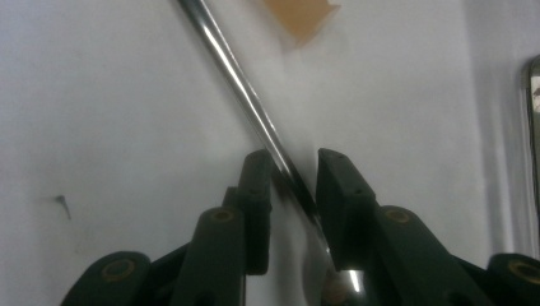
Operator: The point at (324, 103) or the point at (371, 193), which one's closer?
[A] the point at (371, 193)
[B] the point at (324, 103)
Robot: A
Operator: how far away is the slim metal spoon at (255, 120) from the camera in this shot
[A] 23 cm
[B] 11 cm
[C] 16 cm
[D] 8 cm
Robot: B
Operator: How far is the slim metal spoon at (255, 120) away from the point at (476, 126)?
[A] 10 cm
[B] 18 cm
Robot: A
